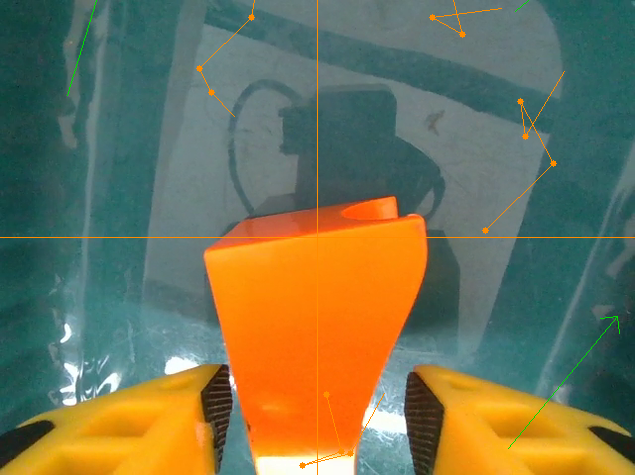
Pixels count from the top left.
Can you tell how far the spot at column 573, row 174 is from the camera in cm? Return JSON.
{"result_cm": 9.1}
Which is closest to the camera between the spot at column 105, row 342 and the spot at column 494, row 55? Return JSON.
{"result": "spot at column 494, row 55"}
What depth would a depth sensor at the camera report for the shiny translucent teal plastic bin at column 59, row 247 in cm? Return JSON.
{"result_cm": 10.0}
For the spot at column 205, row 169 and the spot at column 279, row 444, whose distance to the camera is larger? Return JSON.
{"result": "spot at column 205, row 169"}
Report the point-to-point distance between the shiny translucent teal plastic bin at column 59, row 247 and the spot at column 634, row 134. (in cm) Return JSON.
{"result_cm": 14.1}
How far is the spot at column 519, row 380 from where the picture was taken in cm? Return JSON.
{"result_cm": 10.5}
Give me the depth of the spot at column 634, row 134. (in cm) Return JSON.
{"result_cm": 8.7}
